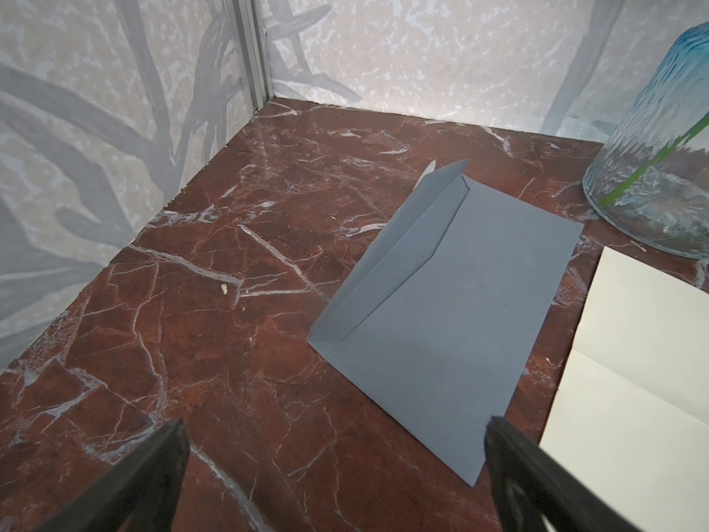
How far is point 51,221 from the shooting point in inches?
8.69

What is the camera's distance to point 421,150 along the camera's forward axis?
0.333 meters

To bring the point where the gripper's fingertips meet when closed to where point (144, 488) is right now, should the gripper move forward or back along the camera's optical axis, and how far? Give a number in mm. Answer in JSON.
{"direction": "back", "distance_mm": 23}

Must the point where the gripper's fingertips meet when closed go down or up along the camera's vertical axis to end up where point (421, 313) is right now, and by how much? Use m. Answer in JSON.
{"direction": "up", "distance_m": 0.020}

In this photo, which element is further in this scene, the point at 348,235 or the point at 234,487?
the point at 348,235

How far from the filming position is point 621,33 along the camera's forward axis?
12.56 inches

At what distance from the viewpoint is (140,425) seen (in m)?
0.154

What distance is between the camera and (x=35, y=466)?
0.140 meters

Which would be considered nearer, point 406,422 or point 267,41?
point 406,422

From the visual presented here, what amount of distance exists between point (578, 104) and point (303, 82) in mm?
346

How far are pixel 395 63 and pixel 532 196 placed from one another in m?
0.229

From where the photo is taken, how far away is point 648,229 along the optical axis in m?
0.251

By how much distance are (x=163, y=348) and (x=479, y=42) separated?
16.54 inches

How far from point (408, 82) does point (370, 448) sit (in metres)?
0.396

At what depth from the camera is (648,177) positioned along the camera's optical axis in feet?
0.789

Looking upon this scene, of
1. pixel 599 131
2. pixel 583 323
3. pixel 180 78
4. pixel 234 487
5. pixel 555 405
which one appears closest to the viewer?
pixel 234 487

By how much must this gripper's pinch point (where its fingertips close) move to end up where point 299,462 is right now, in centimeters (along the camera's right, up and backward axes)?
(-2.2, -4.3, -5.4)

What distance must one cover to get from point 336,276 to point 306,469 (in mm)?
115

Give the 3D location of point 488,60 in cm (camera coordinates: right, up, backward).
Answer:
(15.4, 22.2, -35.4)

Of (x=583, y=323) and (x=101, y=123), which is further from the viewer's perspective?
(x=101, y=123)

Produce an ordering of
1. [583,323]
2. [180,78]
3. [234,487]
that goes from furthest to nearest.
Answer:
[180,78] > [583,323] > [234,487]

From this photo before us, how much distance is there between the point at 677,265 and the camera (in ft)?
0.800

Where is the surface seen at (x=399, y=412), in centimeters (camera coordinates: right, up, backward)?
(2.4, -7.5, -16.5)

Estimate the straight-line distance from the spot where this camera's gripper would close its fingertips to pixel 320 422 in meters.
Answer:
0.073

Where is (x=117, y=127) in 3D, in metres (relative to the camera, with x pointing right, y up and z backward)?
(-0.218, 0.119, -0.257)

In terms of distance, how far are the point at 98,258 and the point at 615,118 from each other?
569 mm

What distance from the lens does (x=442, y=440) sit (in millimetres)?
159
